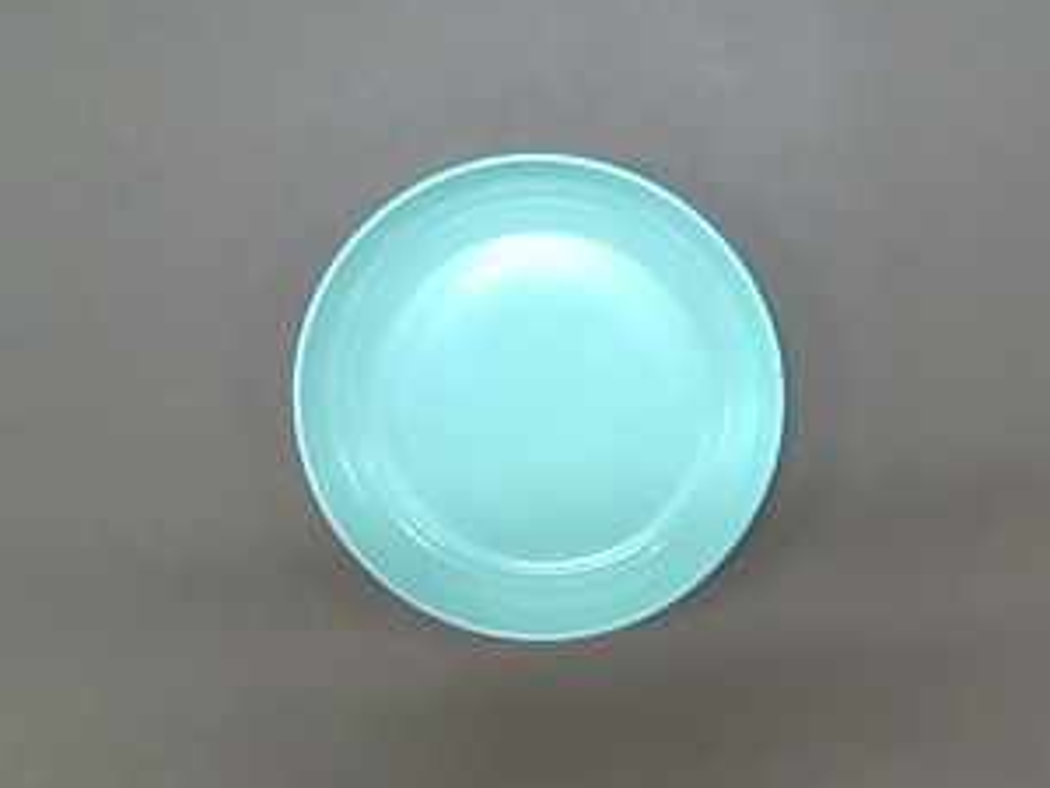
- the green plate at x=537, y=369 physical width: 8 in.
